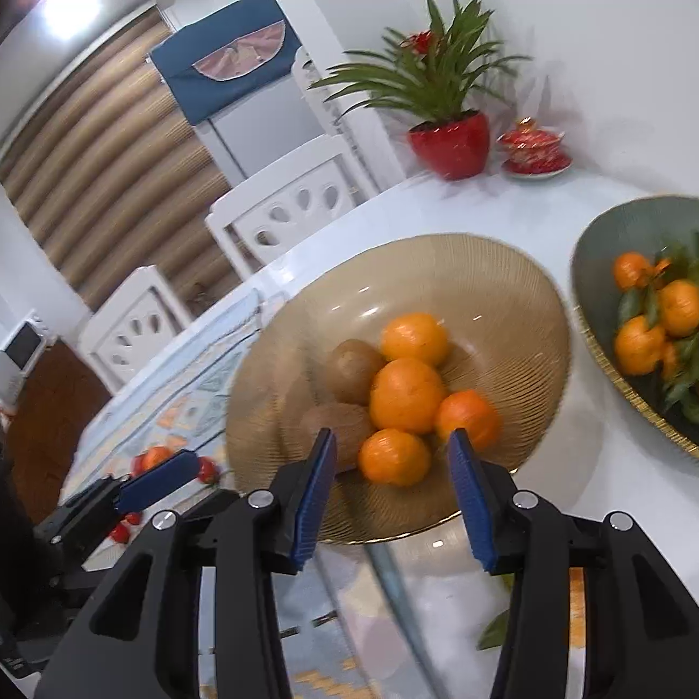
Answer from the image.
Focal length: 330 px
<question>Is the bowl near 498,304 closer to the image's left edge than to its right edge?</question>
<answer>no</answer>
<question>Compared with the right side of the image, does the left side show less or more of the bowl near 498,304?</question>
<answer>less</answer>
<question>Does the orange near 393,457 fail to be nearer the camera than the green plant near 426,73?</question>
<answer>no</answer>
<question>If a ripple spread out evenly in all directions from the camera, which object would it pass first, the orange near 393,457 or the green plant?</question>
<answer>the orange</answer>
<question>If paint floods the photo upward from the bottom, does the green plant stay clear of it longer than the orange near 393,457?</question>
<answer>yes</answer>
